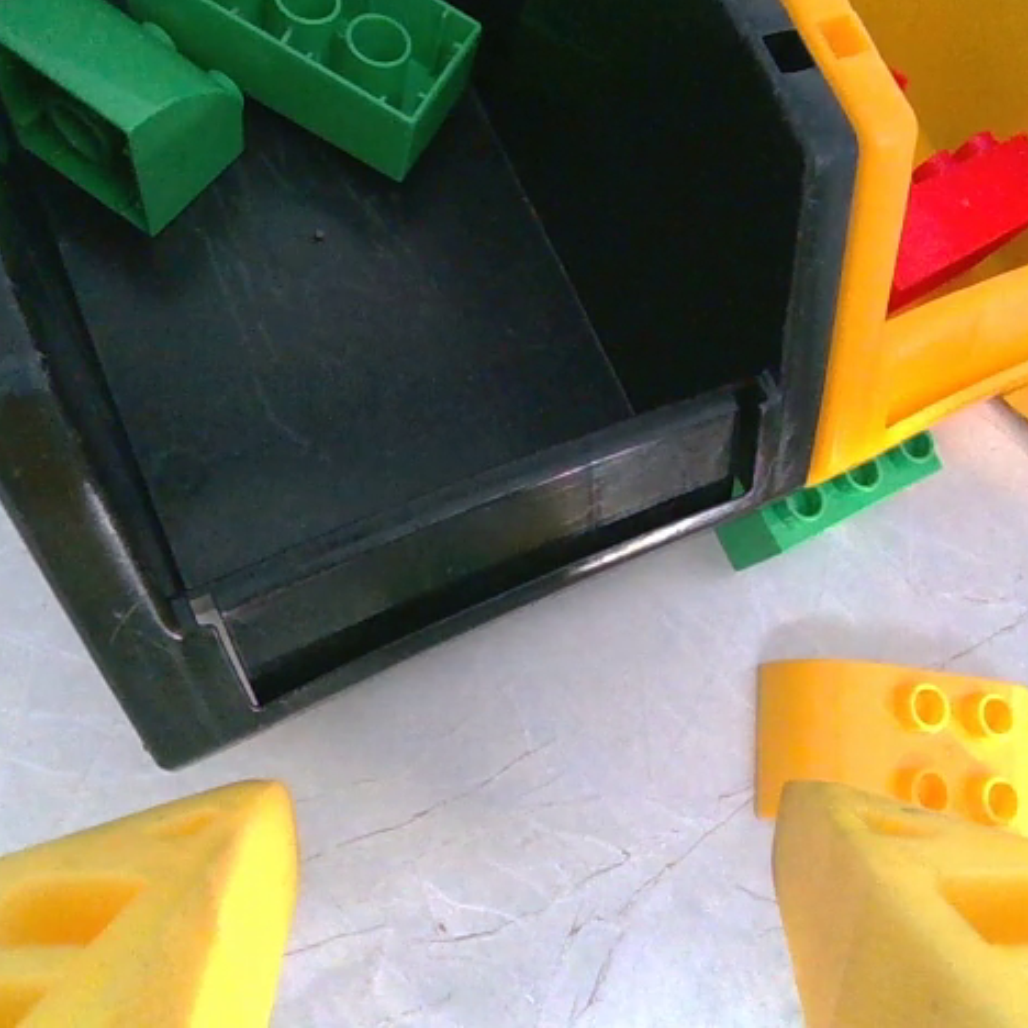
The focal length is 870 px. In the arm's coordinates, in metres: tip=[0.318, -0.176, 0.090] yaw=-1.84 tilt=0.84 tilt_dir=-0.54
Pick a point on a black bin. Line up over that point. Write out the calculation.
Black bin: pixel (295, 433)
Going straight down, the gripper lands at: (422, 821)
Gap right in the picture ≈ -0.028 m
Gap up in the picture ≈ 0.072 m
Picture right, in the arm's axes = (cos(yaw), sin(yaw)) = (cos(-1.84), sin(-1.84)) = (-0.266, -0.964)
Picture up, in the arm's axes = (-sin(yaw), cos(yaw)) = (0.964, -0.266)
Move = gap right × picture right + gap up × picture up = -0.028 × (-0.266, -0.964) + 0.072 × (0.964, -0.266) = (0.077, 0.008) m
Goal = tip + move = (0.318, -0.176) + (0.077, 0.008) = (0.395, -0.168) m
Length of the move = √(0.077² + 0.008²) = 0.077 m
Lined up already (within 0.02 m)? 0.077 ≥ 0.02, so no
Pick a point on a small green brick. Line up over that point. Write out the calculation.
Small green brick: pixel (813, 510)
Going straight down, the gripper lands at: (422, 821)
Gap right in the picture ≈ 0.073 m
Gap up in the picture ≈ 0.060 m
Picture right, in the arm's axes = (cos(yaw), sin(yaw)) = (cos(-1.84), sin(-1.84)) = (-0.266, -0.964)
Picture up, in the arm's axes = (-sin(yaw), cos(yaw)) = (0.964, -0.266)
Move = gap right × picture right + gap up × picture up = 0.073 × (-0.266, -0.964) + 0.060 × (0.964, -0.266) = (0.038, -0.086) m
Goal = tip + move = (0.318, -0.176) + (0.038, -0.086) = (0.356, -0.262) m
Length of the move = √(0.038² + (-0.086)²) = 0.094 m
Lined up already (within 0.02 m)? 0.094 ≥ 0.02, so no
